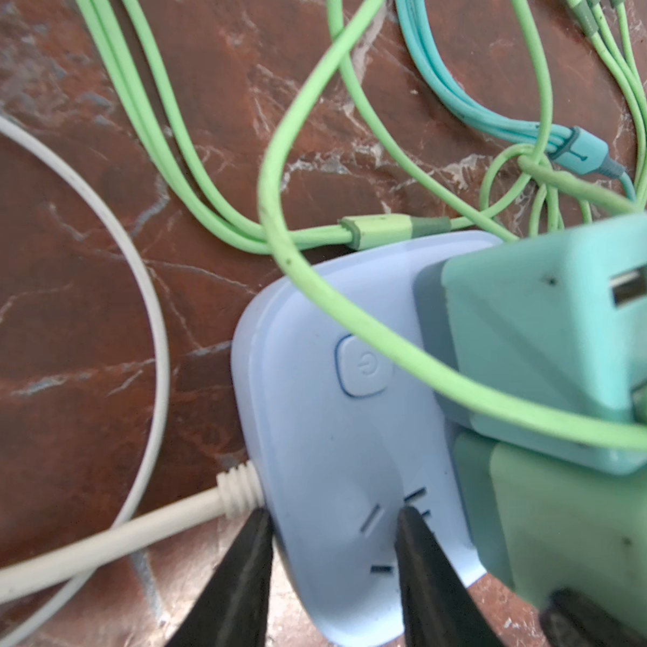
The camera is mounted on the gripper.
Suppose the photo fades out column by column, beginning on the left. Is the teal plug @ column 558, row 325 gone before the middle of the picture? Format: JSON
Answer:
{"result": "no"}
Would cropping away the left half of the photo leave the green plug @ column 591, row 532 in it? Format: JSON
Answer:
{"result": "yes"}
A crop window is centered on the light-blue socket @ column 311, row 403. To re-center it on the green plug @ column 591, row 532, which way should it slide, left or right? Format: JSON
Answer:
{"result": "right"}
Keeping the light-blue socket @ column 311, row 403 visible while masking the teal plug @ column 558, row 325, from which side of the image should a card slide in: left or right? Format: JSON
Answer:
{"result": "right"}
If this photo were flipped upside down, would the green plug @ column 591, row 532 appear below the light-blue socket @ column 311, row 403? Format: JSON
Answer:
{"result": "no"}
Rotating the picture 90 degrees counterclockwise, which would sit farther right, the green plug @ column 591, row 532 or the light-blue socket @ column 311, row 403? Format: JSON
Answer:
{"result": "the green plug"}
